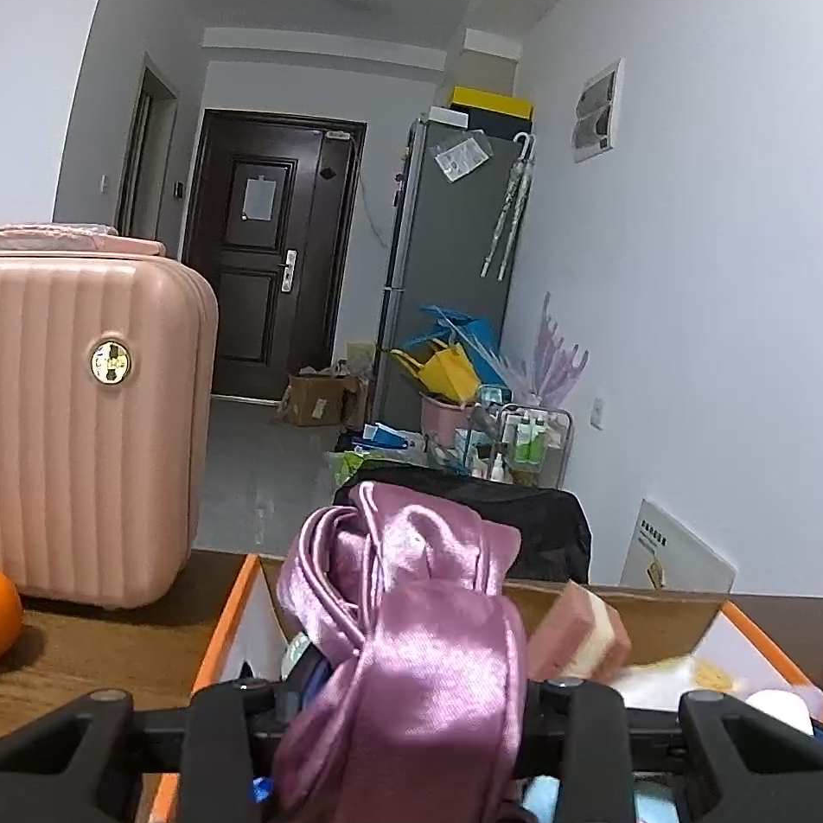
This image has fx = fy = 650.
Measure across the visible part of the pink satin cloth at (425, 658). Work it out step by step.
True size ≈ 3.6 cm
Edges: (325, 656), (525, 660)
Size in the image = √((525 - 325)² + (660 - 656)²) = 200 px
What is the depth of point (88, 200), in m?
2.423
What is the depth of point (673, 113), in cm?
140.8
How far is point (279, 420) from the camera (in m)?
4.172
